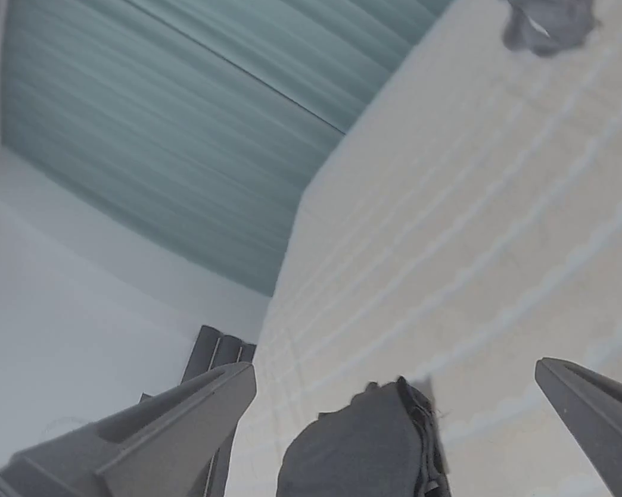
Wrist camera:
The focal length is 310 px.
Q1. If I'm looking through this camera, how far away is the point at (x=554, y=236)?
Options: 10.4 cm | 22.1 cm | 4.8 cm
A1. 22.1 cm

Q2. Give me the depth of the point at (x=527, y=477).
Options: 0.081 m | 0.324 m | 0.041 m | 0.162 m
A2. 0.162 m

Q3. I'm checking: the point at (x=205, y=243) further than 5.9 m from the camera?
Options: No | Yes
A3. No

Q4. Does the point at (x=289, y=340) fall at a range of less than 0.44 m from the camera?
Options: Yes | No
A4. No

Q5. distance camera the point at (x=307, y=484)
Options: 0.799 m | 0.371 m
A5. 0.371 m

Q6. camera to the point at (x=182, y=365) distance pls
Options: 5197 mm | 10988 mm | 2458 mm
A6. 2458 mm

